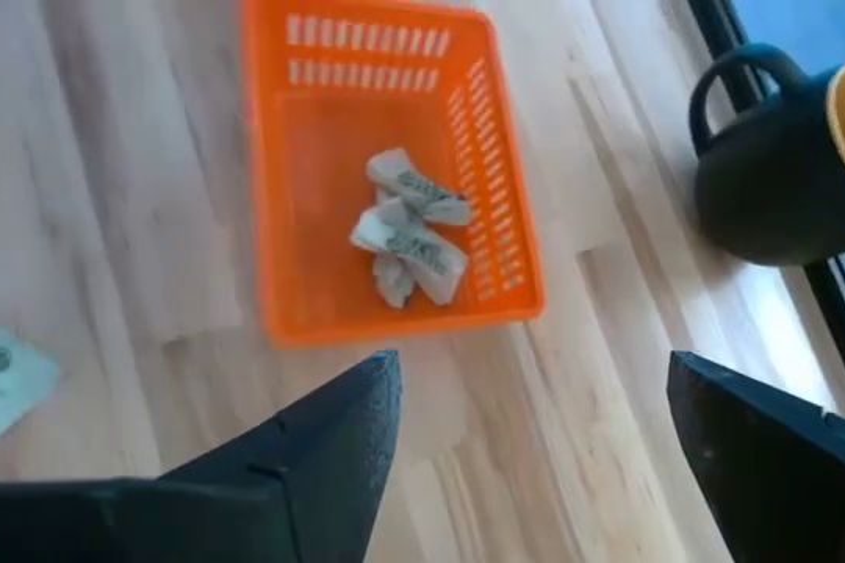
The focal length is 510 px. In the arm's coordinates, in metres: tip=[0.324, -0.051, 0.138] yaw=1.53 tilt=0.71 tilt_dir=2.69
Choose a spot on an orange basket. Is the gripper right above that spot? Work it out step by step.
Orange basket: at (376, 72)
Where the gripper would land: (411, 404)
Offset right in the image: about -0.030 m
Offset up in the image: about 0.166 m
Image right, in the arm's axes = (cos(yaw), sin(yaw)) = (cos(1.53), sin(1.53)) = (0.041, 0.999)
Image up, in the arm's axes = (-sin(yaw), cos(yaw)) = (-0.999, 0.041)
Move = offset right * image right + offset up * image up = -0.030 * (0.041, 0.999) + 0.166 * (-0.999, 0.041) = (-0.167, -0.023) m
Target = tip + move = (0.324, -0.051) + (-0.167, -0.023) = (0.157, -0.074) m
Length of the move = sqrt((-0.167)^2 + (-0.023)^2) = 0.169 m
Lined up (within 0.02 m)? 0.169 >= 0.02, so no
